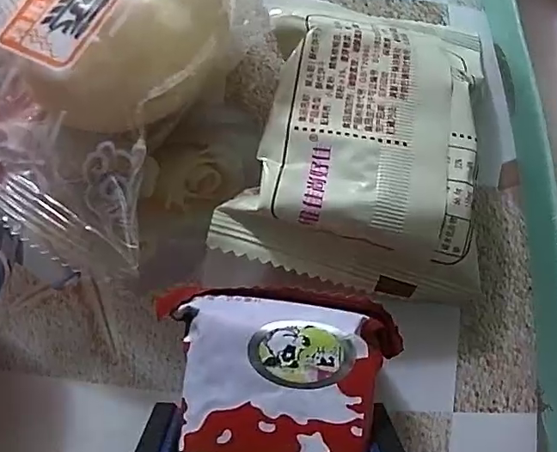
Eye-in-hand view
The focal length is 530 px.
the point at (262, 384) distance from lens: 97 mm
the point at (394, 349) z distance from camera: 112 mm
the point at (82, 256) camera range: 118 mm
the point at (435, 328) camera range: 129 mm
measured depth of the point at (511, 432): 122 mm
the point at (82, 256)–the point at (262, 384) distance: 53 mm
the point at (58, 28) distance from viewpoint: 107 mm
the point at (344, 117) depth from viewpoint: 124 mm
